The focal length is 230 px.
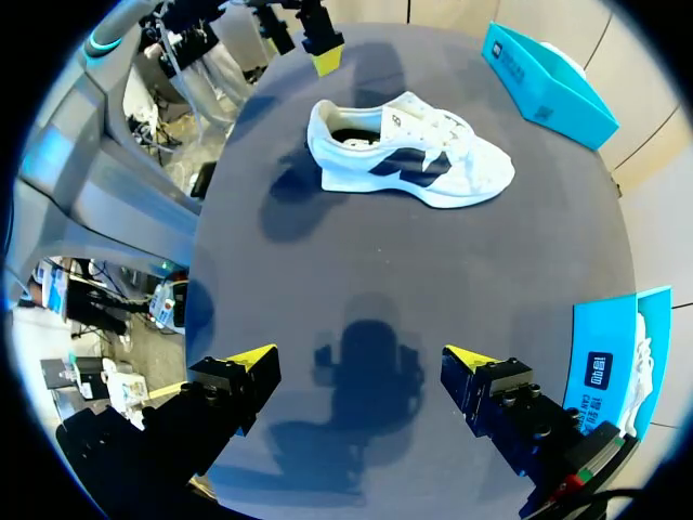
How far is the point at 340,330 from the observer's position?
0.900 feet

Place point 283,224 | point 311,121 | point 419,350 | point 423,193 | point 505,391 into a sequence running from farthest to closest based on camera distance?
point 283,224 → point 423,193 → point 419,350 → point 311,121 → point 505,391

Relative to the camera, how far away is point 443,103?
1.131 ft

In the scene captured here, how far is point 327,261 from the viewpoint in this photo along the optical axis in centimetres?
29.3

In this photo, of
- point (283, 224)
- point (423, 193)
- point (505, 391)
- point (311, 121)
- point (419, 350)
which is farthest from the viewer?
point (283, 224)

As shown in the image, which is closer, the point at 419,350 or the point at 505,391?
the point at 505,391

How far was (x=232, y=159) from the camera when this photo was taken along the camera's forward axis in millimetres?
344

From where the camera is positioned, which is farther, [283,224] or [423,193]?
[283,224]

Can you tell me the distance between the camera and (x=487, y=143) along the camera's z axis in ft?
0.825

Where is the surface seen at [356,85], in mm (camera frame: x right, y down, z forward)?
(-10, -381, 367)

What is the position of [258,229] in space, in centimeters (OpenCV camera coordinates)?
(-15.2, -5.5, 30.9)

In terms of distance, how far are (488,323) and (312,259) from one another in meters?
0.251

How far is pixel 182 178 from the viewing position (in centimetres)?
130.7

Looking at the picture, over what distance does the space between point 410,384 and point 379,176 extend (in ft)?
0.875

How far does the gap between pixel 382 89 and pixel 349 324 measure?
444mm

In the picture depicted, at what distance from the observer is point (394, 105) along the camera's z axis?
224 mm

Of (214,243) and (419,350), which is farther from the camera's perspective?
(214,243)

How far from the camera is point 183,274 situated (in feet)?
2.390

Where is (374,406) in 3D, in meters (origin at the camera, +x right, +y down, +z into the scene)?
(0.016, 0.179, 0.251)

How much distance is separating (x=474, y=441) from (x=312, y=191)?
1.453ft

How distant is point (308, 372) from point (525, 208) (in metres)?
0.407

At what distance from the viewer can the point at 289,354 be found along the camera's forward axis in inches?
10.67

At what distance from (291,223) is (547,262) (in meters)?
0.397
